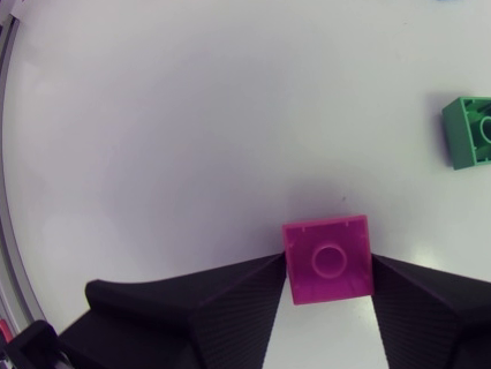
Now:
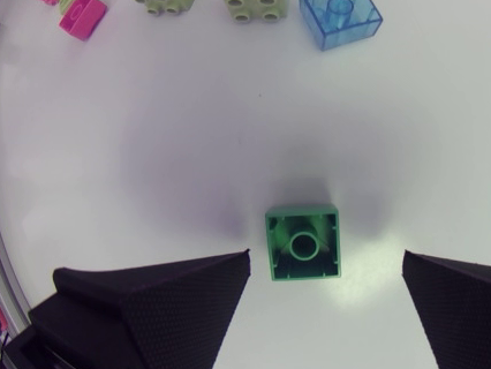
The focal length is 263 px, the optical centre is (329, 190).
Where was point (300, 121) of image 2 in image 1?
[442, 46]
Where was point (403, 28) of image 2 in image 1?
out of view
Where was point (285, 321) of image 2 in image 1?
[457, 245]
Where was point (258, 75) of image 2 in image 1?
[398, 10]
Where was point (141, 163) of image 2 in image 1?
[277, 76]
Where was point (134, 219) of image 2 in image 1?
[262, 142]
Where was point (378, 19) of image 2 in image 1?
out of view
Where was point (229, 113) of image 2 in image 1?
[381, 34]
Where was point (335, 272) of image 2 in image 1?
out of view
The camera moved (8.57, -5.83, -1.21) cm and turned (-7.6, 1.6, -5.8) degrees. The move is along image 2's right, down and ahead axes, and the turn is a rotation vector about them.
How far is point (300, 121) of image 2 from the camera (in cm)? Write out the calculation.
In image 1: (442, 46)
Lens distortion: too large to triangulate
Depth by eye ≈ 12.8 cm
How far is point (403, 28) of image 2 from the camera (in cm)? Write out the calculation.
In image 1: out of view, so can't triangulate
Depth by eye ≈ 12.8 cm
